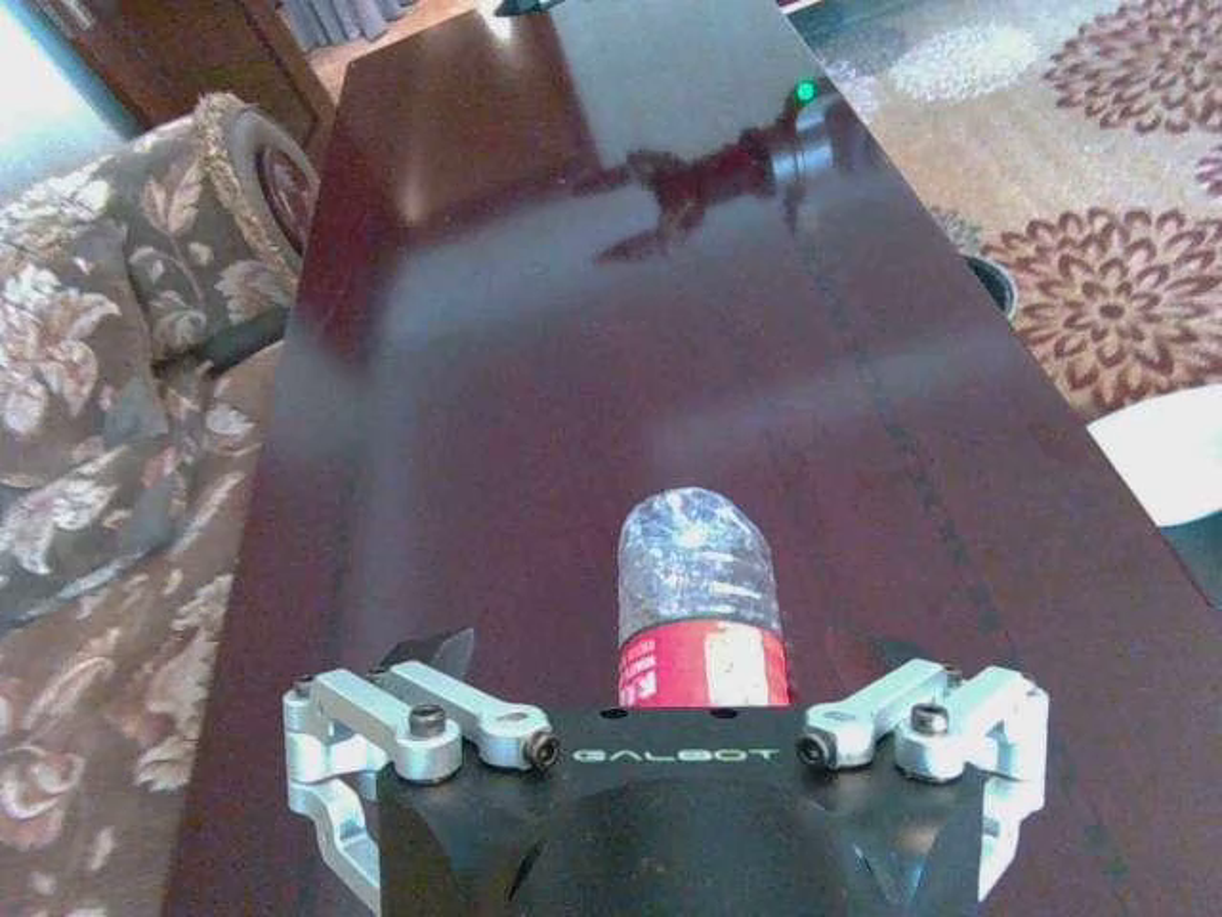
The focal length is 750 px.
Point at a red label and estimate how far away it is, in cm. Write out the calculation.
Position in the image: (684, 663)
Edge pixels: (621, 662), (785, 662)
Apparent size = 785 - 621 = 164 px
True size: about 5.9 cm
Depth = focal length * true size / apparent size = 750 * 5.9 / 164 = 27.0 cm
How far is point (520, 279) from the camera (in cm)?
52.8
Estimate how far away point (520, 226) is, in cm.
56.7
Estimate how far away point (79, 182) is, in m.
1.226
